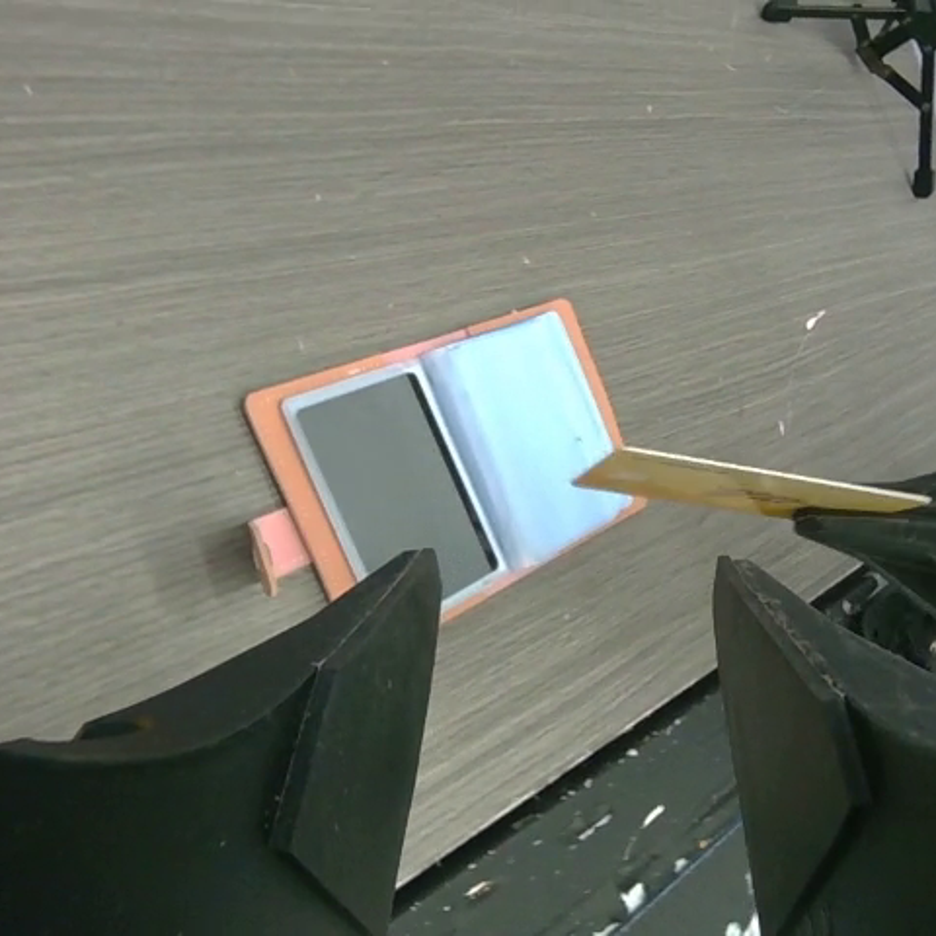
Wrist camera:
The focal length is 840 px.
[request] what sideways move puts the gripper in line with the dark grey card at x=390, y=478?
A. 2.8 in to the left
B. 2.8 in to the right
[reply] A
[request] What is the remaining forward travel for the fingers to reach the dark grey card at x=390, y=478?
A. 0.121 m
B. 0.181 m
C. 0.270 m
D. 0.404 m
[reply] A
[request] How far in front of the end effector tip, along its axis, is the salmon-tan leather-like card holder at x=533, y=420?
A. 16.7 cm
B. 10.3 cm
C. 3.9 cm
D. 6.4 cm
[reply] A
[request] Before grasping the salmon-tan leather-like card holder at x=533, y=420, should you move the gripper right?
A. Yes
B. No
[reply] B
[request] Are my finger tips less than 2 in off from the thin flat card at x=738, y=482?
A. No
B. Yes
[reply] A
